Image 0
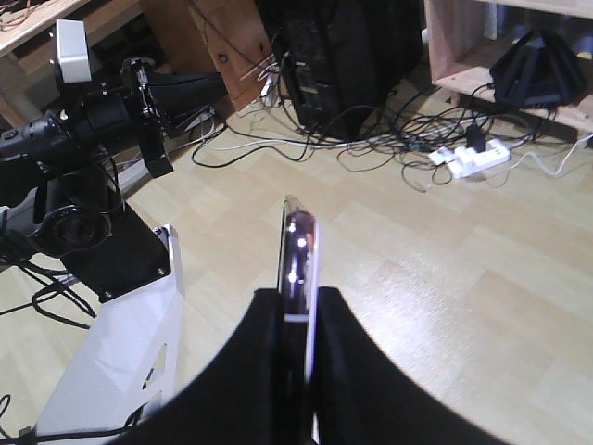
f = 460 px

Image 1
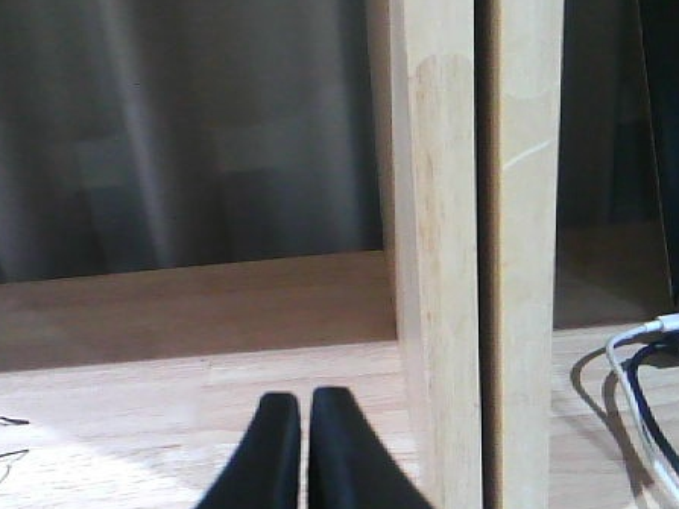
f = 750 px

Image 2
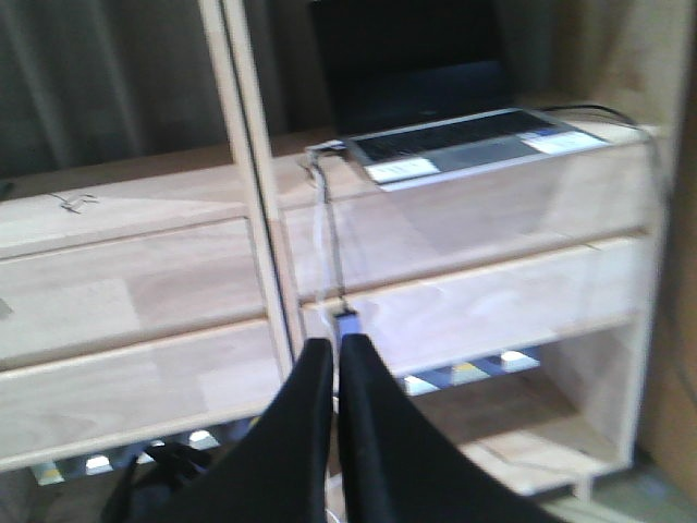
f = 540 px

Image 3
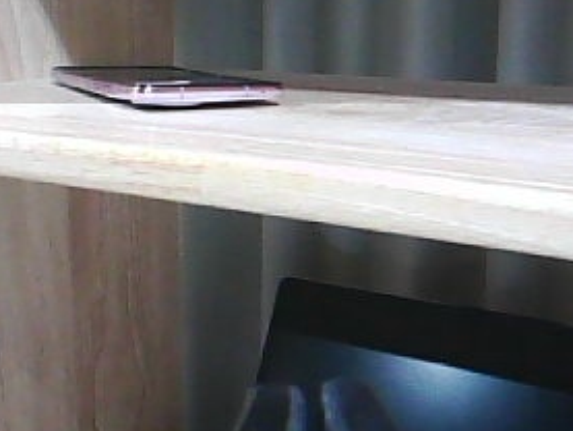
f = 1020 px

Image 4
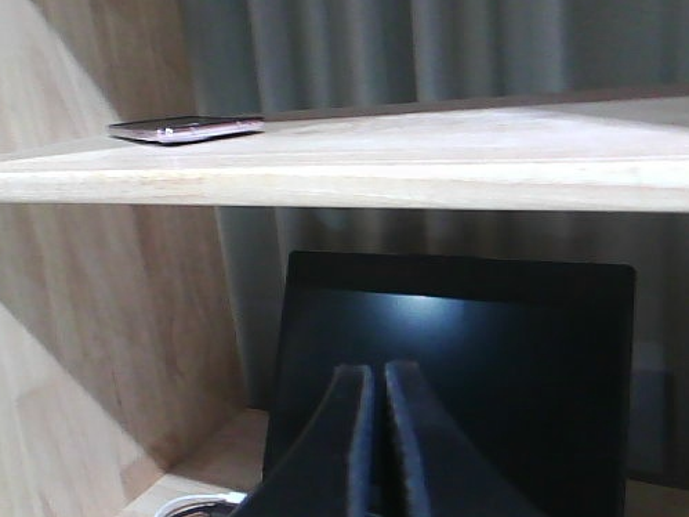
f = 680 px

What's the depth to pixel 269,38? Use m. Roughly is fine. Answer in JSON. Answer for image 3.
{"answer_m": 0.8}
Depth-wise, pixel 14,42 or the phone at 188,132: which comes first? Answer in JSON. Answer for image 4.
{"answer": "phone at 188,132"}
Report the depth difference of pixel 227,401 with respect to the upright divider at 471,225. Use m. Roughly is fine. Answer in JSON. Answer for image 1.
{"answer_m": 0.2}
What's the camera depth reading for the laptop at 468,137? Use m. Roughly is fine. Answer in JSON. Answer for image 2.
{"answer_m": 0.8}
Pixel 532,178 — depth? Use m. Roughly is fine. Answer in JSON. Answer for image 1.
{"answer_m": 0.2}
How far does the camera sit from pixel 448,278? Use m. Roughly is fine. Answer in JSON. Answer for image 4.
{"answer_m": 0.6}
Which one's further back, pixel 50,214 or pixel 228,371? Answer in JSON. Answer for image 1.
{"answer": "pixel 50,214"}
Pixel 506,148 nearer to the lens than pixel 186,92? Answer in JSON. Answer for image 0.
{"answer": false}
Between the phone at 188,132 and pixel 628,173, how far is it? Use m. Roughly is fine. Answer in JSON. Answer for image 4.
{"answer_m": 0.3}
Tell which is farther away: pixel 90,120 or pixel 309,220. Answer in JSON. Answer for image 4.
{"answer": "pixel 309,220"}
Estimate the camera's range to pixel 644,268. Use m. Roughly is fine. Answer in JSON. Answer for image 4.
{"answer_m": 0.6}
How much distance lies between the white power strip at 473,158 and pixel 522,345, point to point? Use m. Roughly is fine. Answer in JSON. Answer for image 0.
{"answer_m": 0.6}
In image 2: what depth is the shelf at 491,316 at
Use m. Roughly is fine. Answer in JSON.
{"answer_m": 0.8}
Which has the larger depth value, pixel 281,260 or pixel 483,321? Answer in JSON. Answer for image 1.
{"answer": "pixel 281,260"}
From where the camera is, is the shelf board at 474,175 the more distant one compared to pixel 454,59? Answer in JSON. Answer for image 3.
{"answer": false}
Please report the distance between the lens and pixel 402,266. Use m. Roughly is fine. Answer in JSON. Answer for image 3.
{"answer_m": 0.7}
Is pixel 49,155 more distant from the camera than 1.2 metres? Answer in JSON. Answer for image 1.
{"answer": false}
